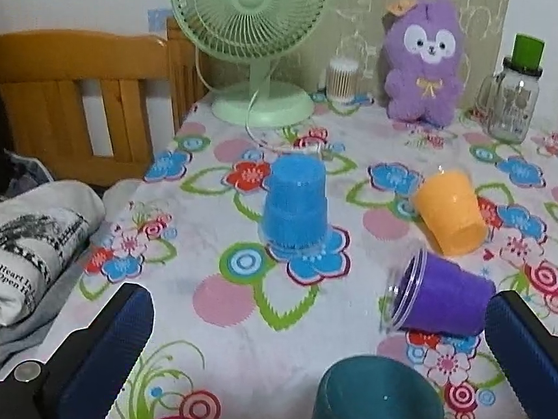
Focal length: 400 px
Which is safer from a crop that removes the top part of the photo, the purple cup at x=436, y=298 or the purple plush toy? -> The purple cup
Someone meant to say 'the left one' of the blue cup at x=296, y=204 and the purple cup at x=436, y=298, as the camera sees them, but said 'the right one' by mistake. Which did they intend, the purple cup at x=436, y=298 or the blue cup at x=296, y=204? -> The blue cup
Suppose the planner mirrors the frame horizontally. Which side, left or right, holds the purple plush toy? -> Left
Viewed from the camera, which direction does the blue cup at x=296, y=204 move if it trades places with the purple plush toy: right or left? -> Right
Should I tell someone to clear more table space for the blue cup at x=296, y=204 than for the purple plush toy? -> No
Would recording the width of the blue cup at x=296, y=204 in place of the width of the purple plush toy underestimate or overestimate the true width of the purple plush toy? -> Underestimate
